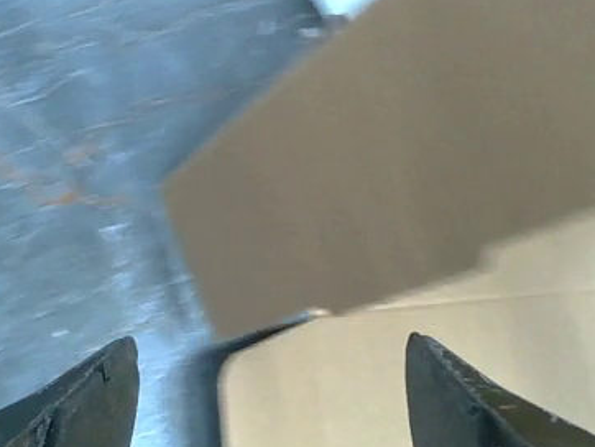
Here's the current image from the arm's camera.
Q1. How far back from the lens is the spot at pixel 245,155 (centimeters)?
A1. 18.0 centimeters.

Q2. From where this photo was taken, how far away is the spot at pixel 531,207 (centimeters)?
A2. 12.5 centimeters.

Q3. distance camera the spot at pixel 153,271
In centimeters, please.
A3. 22.6 centimeters.

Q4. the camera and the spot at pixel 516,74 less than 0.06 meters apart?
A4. No.

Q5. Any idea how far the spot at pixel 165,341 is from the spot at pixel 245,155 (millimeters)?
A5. 82 millimeters.

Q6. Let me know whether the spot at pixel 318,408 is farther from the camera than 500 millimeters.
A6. No.

